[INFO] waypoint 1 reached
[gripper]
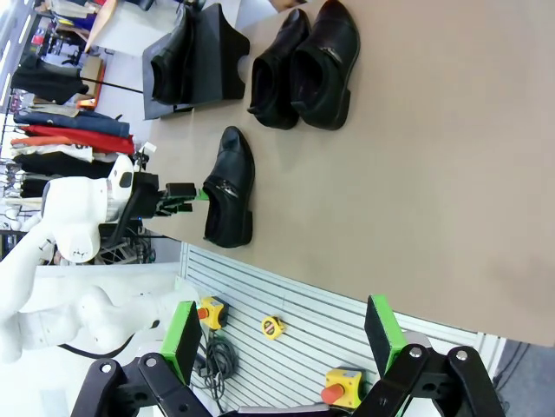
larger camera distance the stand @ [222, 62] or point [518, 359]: point [518, 359]
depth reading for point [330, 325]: 69.6 centimeters
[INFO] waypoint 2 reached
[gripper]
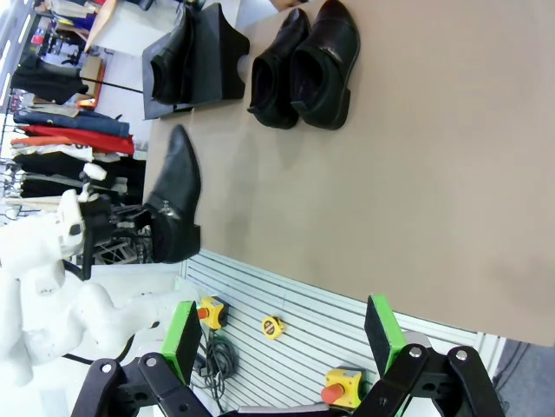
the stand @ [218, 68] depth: 66.5 centimeters
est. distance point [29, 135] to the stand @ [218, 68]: 150.6 centimeters
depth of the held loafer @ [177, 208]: 56.9 centimeters
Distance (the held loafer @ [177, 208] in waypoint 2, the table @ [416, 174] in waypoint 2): 41.9 centimeters
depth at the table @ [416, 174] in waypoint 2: 44.6 centimeters
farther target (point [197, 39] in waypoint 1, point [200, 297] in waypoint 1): point [200, 297] in waypoint 1
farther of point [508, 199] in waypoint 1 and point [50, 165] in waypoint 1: point [50, 165] in waypoint 1
